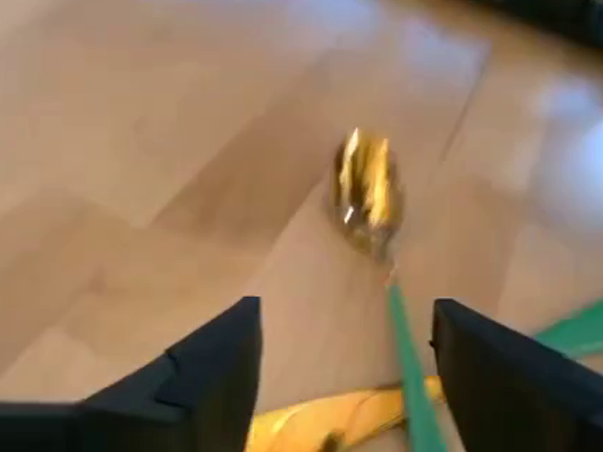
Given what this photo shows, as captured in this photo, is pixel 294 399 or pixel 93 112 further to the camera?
pixel 93 112

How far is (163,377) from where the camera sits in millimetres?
66

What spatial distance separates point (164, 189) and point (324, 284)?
81 mm

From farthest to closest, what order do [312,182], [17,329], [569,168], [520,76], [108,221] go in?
[520,76] > [569,168] > [312,182] > [108,221] > [17,329]

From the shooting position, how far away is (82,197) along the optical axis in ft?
0.619

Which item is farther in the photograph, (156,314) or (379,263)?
(379,263)

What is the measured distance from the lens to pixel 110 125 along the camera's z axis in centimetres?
21.8

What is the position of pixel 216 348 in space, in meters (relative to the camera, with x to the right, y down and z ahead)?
(-0.015, 0.021, 0.077)

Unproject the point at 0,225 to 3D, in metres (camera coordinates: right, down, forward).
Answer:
(-0.117, 0.000, 0.173)

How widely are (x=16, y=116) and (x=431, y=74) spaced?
240mm

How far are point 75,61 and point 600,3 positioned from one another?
0.374m

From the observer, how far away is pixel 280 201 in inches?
8.16

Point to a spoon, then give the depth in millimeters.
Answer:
[372, 208], 202 millimeters

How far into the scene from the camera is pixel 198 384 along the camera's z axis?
0.211ft

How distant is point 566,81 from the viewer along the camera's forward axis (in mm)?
328

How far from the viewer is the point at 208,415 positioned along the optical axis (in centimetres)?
6.5

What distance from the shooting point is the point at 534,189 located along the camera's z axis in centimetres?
24.6

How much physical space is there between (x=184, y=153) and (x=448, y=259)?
13.1 cm
